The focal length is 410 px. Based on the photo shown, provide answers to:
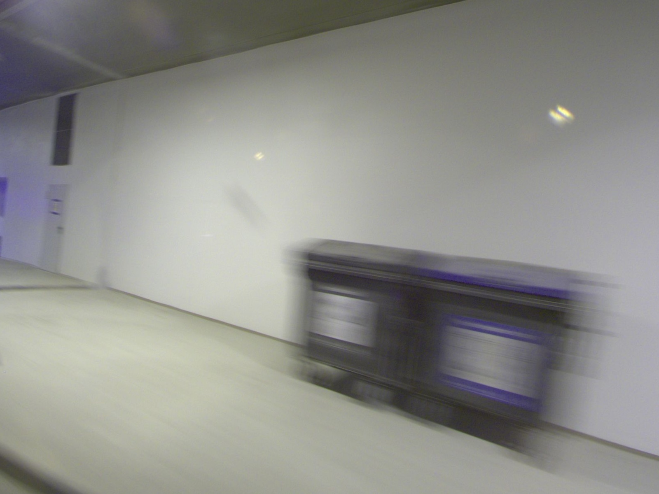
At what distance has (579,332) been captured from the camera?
10.0 ft

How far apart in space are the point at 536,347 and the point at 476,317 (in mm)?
479

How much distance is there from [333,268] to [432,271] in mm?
928

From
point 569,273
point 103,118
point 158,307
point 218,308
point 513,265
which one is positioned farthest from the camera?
point 103,118

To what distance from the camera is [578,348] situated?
3280 mm

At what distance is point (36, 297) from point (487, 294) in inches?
282

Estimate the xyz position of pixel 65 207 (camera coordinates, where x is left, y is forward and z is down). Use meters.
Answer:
(6.21, 9.73, -0.90)

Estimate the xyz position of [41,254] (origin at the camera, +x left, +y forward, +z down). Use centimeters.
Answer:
(714, 1022, 19)

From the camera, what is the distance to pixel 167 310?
23.3ft

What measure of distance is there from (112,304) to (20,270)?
4696 mm

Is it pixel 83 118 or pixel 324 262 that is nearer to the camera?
pixel 324 262

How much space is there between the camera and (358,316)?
374 cm

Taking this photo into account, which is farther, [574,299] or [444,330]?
[444,330]

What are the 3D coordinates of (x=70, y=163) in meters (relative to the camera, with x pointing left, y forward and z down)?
(6.06, 9.70, -1.87)

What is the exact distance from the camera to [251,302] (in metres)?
6.16

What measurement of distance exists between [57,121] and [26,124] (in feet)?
6.40

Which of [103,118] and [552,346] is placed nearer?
[552,346]

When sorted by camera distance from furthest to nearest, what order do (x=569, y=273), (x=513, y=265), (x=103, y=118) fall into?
(x=103, y=118) → (x=513, y=265) → (x=569, y=273)

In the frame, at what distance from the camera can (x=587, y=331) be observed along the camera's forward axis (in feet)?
10.5

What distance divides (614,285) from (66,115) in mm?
11656

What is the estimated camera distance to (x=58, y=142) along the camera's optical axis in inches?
402

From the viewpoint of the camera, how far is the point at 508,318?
123 inches

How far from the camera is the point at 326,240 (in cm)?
448
